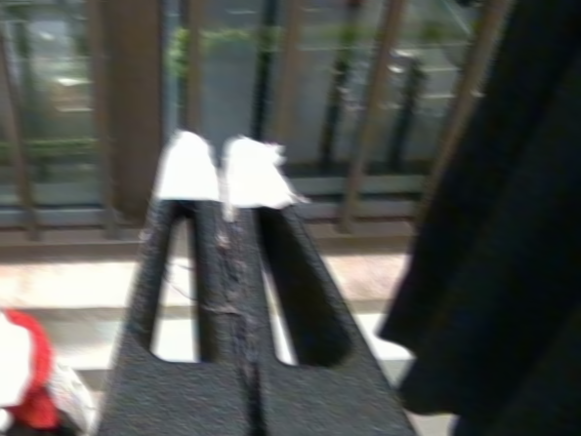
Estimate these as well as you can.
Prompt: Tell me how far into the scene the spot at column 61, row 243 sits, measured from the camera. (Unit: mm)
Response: The spot at column 61, row 243 lies at roughly 1038mm from the camera.

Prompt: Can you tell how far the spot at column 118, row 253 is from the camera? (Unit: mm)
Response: In camera coordinates, the spot at column 118, row 253 has a depth of 1078mm.

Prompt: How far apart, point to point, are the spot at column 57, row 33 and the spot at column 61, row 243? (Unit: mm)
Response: The distance of the spot at column 57, row 33 from the spot at column 61, row 243 is about 364mm.

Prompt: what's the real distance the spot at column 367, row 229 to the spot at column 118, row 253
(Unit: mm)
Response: The direct distance between the spot at column 367, row 229 and the spot at column 118, row 253 works out to 405mm.

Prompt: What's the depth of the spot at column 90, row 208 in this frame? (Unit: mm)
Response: From the lens, the spot at column 90, row 208 is about 1039mm away.

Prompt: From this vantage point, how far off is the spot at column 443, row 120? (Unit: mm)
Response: The camera sees the spot at column 443, row 120 at a depth of 1022mm.

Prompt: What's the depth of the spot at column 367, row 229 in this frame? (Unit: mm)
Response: The estimated depth of the spot at column 367, row 229 from the camera is 1123mm.

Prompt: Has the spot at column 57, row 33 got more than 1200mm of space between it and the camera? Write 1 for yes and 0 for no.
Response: 0

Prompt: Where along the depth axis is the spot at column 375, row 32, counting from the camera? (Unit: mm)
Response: From the lens, the spot at column 375, row 32 is about 886mm away.

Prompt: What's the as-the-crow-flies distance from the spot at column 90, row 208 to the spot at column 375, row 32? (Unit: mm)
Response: The Euclidean distance from the spot at column 90, row 208 to the spot at column 375, row 32 measures 504mm.

